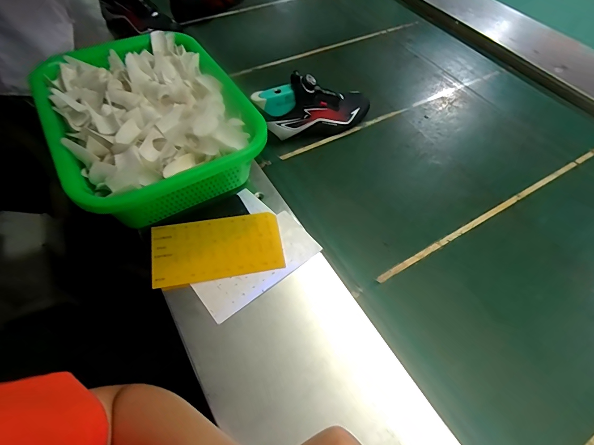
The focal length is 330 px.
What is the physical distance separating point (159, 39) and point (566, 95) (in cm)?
96.5

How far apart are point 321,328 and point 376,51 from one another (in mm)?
833

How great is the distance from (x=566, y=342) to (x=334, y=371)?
14.25 inches

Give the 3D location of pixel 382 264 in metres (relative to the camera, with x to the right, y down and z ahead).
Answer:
(0.145, 0.071, 0.562)

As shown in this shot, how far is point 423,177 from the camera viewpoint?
65.9cm

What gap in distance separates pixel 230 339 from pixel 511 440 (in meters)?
0.39

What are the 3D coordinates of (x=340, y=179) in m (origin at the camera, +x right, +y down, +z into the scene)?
(0.088, -0.086, 0.668)

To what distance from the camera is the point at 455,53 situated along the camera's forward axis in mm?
956

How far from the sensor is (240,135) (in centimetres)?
50.0

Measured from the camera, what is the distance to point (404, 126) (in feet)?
2.45

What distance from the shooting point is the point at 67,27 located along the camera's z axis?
0.87m

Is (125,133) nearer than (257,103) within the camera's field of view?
Yes

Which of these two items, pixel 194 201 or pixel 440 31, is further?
pixel 440 31

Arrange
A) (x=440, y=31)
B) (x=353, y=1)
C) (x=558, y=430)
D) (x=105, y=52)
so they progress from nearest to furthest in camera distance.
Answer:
(x=558, y=430) → (x=105, y=52) → (x=440, y=31) → (x=353, y=1)

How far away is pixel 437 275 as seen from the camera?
1.805ft

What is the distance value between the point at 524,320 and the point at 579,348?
0.247 feet

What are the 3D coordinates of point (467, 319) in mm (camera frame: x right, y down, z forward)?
(270, 154, 524)

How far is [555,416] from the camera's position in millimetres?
438

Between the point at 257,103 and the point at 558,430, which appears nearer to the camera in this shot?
the point at 558,430

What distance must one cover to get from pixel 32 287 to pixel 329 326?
43.77 inches

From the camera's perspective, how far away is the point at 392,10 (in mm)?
1258

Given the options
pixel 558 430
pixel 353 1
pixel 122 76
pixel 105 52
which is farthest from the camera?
pixel 353 1

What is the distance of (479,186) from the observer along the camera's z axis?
2.146 ft
